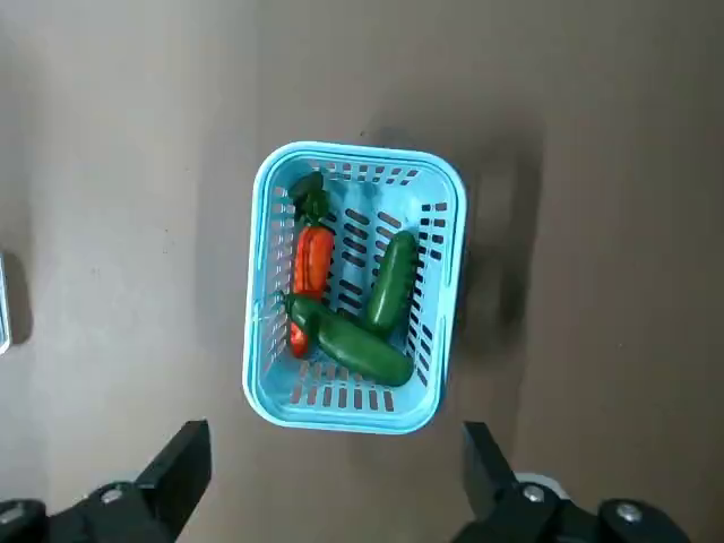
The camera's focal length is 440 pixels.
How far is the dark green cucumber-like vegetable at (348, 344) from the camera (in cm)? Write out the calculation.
Physical span: about 16.5 cm
Opposite edges: (285, 307), (407, 379)
Apparent span = sqrt((407 - 285)^2 + (379 - 307)^2) = 142 px
Distance from the camera = focal length * physical span / apparent span = 440 * 16.5 / 142 = 51.1 cm
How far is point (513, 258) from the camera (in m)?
0.570
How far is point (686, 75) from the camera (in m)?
0.545
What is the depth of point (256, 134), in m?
0.540
